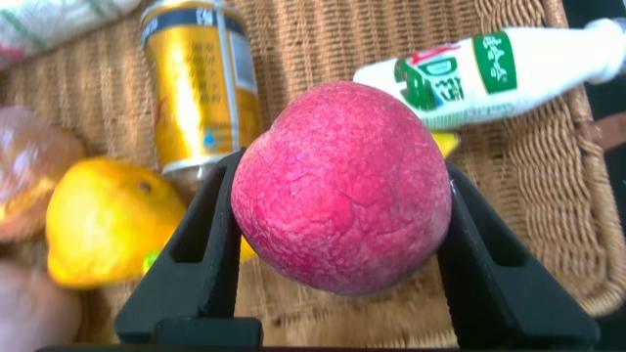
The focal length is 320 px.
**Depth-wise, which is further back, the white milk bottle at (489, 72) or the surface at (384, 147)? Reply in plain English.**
Out of the white milk bottle at (489, 72) and the surface at (384, 147), the one further from the camera is the white milk bottle at (489, 72).

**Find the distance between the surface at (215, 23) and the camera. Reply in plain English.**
From the viewpoint of this photo, the surface at (215, 23) is 17.2 cm away.

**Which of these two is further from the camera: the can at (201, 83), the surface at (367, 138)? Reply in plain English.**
Of the can at (201, 83) and the surface at (367, 138), the more distant from the viewpoint is the can at (201, 83).

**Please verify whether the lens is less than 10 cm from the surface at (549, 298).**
yes

